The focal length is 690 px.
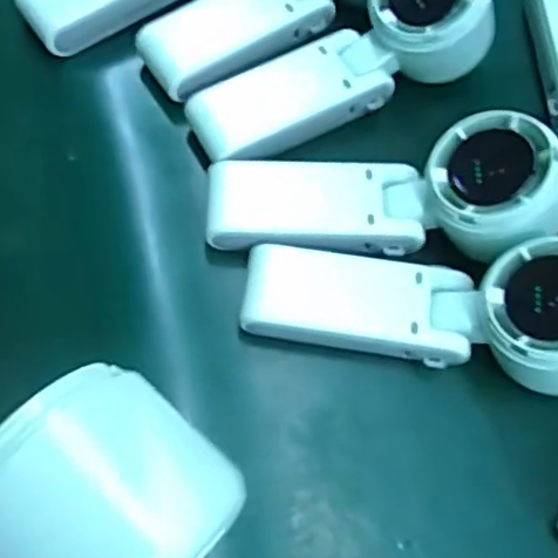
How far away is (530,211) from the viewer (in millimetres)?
295

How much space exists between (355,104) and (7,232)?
189 mm

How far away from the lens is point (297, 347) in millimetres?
325

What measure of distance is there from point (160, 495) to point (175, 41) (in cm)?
27.7

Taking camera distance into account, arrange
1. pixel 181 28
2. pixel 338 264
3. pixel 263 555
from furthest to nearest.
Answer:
pixel 181 28 → pixel 338 264 → pixel 263 555

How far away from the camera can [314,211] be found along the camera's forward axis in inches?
12.98

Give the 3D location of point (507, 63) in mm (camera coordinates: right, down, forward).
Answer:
(131, -123, 403)

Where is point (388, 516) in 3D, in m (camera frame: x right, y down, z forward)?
(0.048, 0.104, 0.299)

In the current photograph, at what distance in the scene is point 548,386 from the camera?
30.7 cm

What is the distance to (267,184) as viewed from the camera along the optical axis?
33.6 cm

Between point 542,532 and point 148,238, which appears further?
point 148,238

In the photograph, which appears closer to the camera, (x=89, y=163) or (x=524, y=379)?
(x=524, y=379)

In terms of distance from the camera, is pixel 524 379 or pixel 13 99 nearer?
pixel 524 379

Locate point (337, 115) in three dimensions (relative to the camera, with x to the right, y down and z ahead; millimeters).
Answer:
(30, -83, 358)

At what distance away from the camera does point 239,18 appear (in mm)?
373

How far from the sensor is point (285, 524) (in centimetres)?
29.5

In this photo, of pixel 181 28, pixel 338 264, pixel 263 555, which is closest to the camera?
pixel 263 555

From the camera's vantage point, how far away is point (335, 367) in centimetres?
32.3

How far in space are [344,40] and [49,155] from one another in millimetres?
164

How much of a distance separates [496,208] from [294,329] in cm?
10.1

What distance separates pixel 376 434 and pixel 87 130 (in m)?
0.21

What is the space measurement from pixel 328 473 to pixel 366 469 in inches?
0.67

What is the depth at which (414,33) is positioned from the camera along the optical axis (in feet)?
1.11
